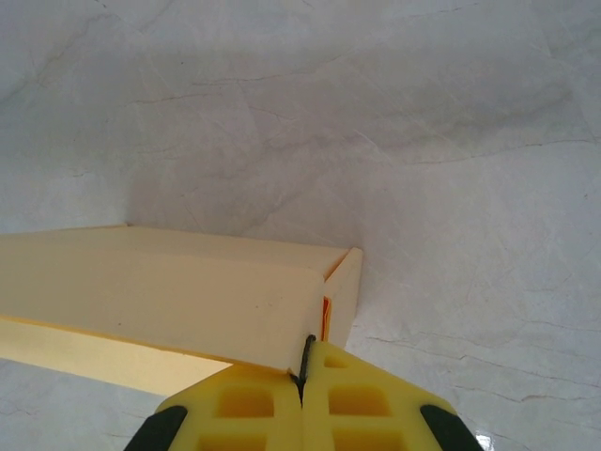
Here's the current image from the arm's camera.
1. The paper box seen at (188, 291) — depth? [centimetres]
9.6 cm
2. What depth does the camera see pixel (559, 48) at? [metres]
0.174 m
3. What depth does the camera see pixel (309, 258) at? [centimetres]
16.3 cm
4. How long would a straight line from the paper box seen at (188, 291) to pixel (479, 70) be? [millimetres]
176 mm
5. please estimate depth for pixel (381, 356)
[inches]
8.0 in
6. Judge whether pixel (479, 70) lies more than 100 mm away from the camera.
yep
